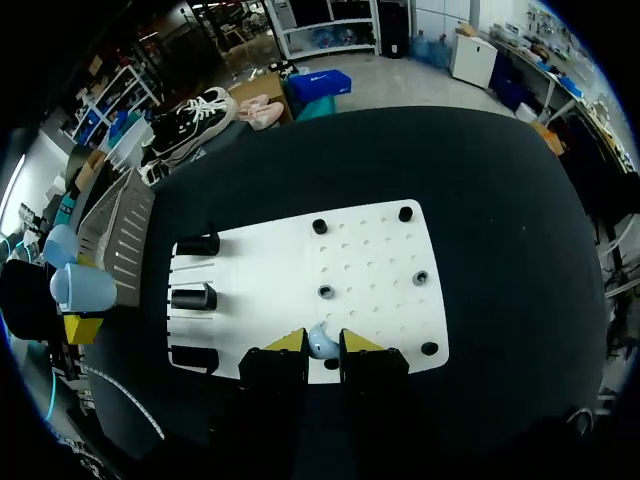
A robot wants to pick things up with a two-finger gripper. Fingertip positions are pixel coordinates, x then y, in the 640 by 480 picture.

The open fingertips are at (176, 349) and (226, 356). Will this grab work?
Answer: Yes

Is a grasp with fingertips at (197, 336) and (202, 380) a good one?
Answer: Yes

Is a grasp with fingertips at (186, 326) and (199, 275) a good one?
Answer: Yes

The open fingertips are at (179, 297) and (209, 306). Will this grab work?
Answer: No

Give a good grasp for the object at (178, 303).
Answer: [[203, 281], [203, 321]]

